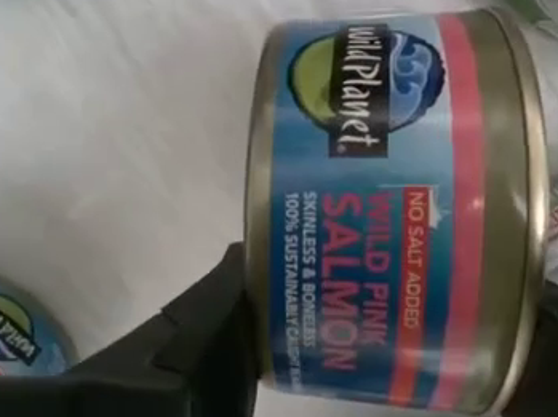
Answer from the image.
Operator: What width must the gripper clear to close on the salmon can? (in centimeters)
Robot: 4.4 centimetres.
Operator: Depth reading at the salmon can? (in centimeters)
Robot: 7.5 centimetres.
Operator: The length of the salmon can is what? (in centimeters)
Robot: 6.7 centimetres.
